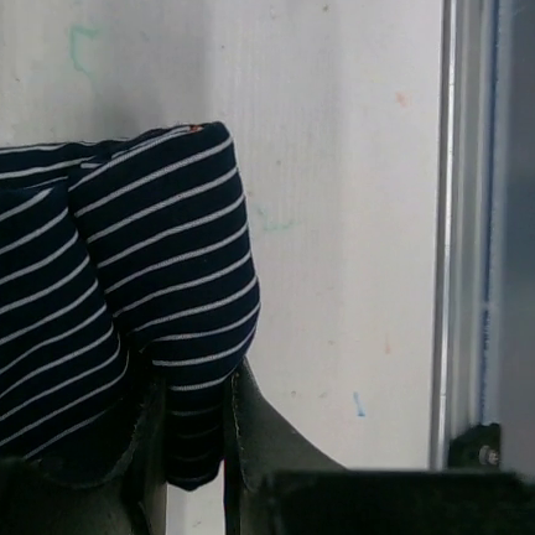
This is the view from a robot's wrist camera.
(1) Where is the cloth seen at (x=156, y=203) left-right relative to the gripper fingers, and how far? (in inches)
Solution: Left 0.4 inches
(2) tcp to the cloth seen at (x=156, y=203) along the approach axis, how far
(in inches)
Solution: 0.4 inches
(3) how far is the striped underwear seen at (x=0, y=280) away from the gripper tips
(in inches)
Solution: 2.5 inches
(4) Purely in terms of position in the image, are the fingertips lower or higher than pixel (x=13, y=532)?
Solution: Higher
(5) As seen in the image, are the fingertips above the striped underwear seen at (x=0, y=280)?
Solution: No
